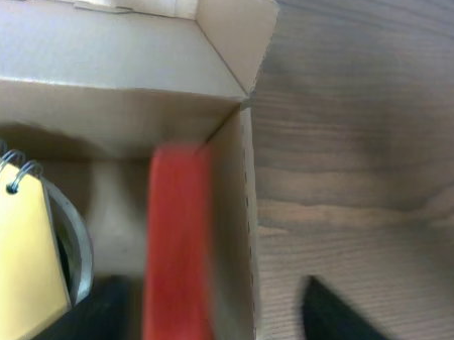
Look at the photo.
1. What lateral offset do the fingertips have to make up to be aligned with the box near (92, 81) in centimeters?
4 centimetres left
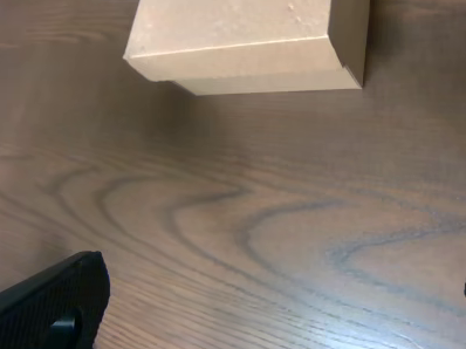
2. What lateral offset do the fingertips have to make up to be aligned with the box near (249, 25) in centimeters?
3 centimetres left
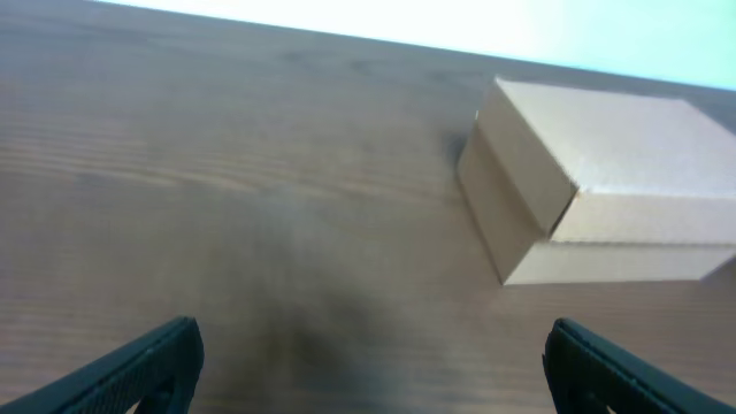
3. What lateral offset do the fingertips have to make up to be aligned with the box near (596, 170) in centimeters?
14 centimetres right
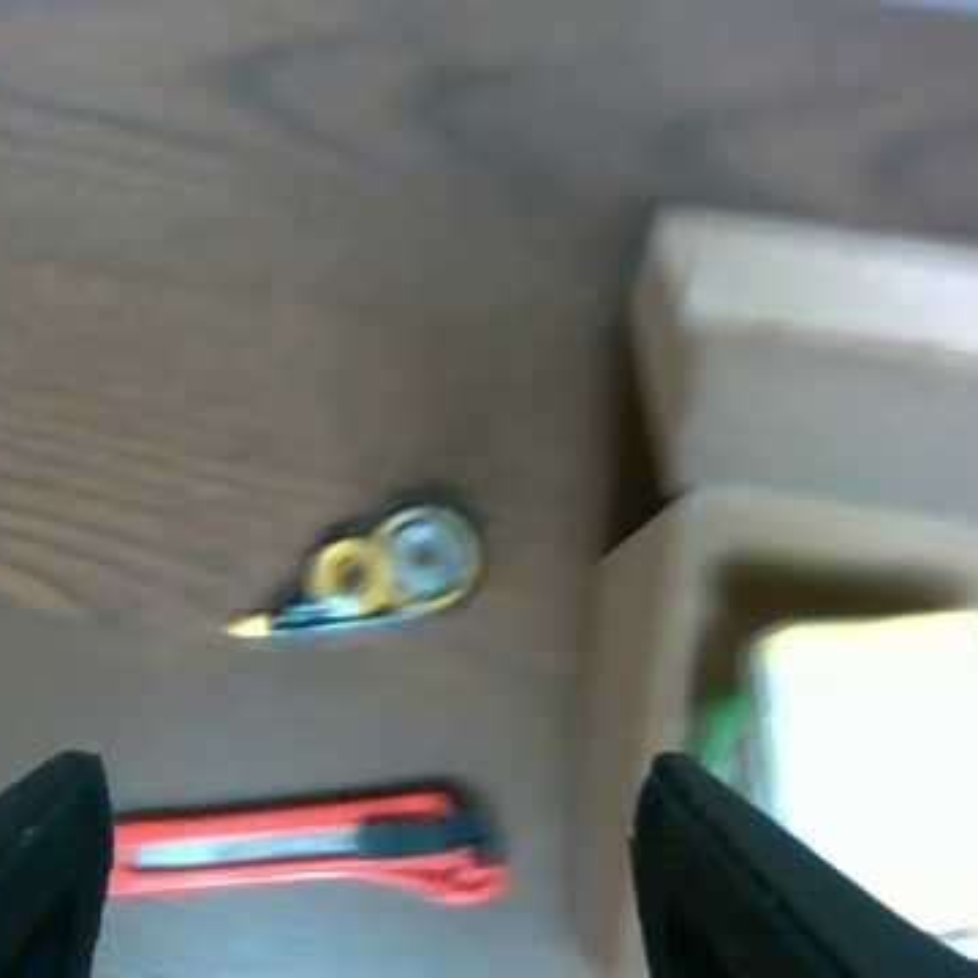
4. What lateral offset do the fingertips have to make up to be aligned with the box near (916, 465) in centimeters?
17 centimetres right
